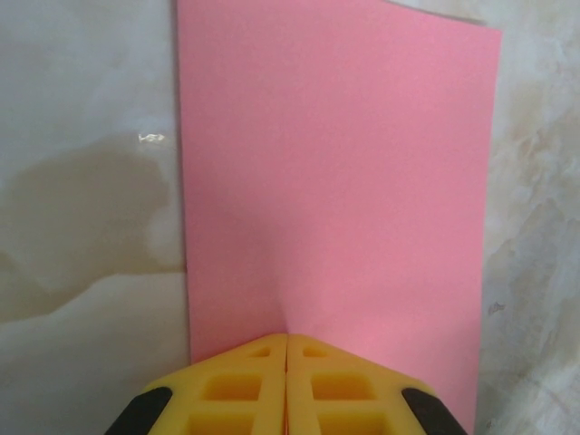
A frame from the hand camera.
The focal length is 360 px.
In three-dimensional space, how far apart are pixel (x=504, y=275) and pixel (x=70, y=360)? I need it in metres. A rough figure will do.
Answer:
0.16 m or so.
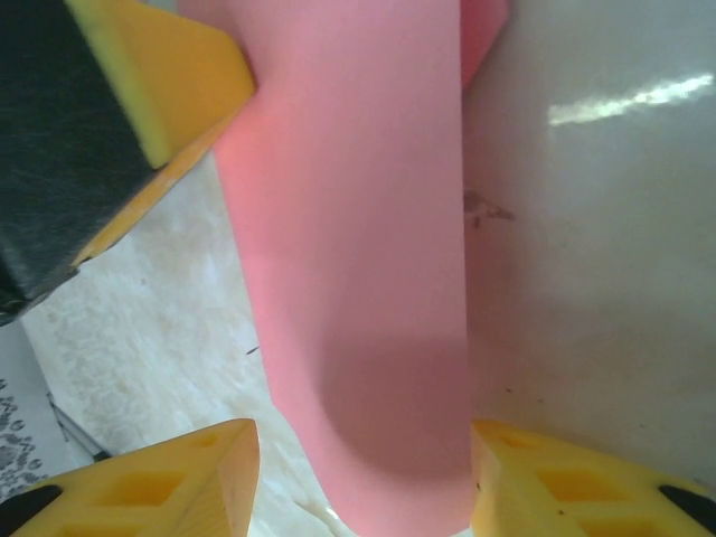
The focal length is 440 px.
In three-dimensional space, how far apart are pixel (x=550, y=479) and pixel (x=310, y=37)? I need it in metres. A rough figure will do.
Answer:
0.09 m or so.
